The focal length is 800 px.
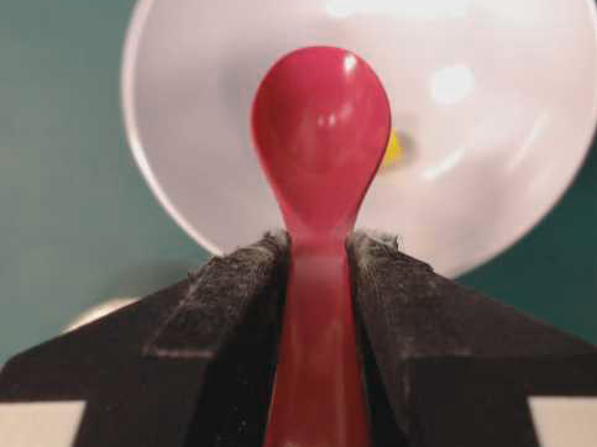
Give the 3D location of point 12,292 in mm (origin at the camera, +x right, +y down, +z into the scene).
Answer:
(-114, 27, 325)

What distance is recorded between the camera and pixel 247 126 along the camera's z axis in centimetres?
29.9

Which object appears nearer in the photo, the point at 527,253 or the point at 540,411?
the point at 540,411

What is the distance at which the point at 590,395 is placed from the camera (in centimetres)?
8.0

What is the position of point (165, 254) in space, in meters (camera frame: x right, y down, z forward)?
(-0.053, 0.012, 0.319)

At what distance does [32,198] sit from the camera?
0.333 metres

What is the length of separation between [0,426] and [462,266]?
17.7cm

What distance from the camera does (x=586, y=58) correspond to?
249 millimetres

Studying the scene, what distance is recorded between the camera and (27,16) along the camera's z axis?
0.354 meters

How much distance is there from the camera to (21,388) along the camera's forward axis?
0.085 metres

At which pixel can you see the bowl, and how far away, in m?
[508, 57], 0.286 m

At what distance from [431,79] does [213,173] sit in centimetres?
9.4

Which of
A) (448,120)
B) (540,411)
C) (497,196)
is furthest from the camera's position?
(448,120)

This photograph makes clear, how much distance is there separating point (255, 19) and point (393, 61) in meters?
0.056

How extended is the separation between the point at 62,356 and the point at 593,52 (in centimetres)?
20.7

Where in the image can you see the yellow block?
(394, 148)

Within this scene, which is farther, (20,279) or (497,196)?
(20,279)

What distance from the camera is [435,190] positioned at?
11.53 inches

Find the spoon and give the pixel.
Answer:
[317,158]

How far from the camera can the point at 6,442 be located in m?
0.076
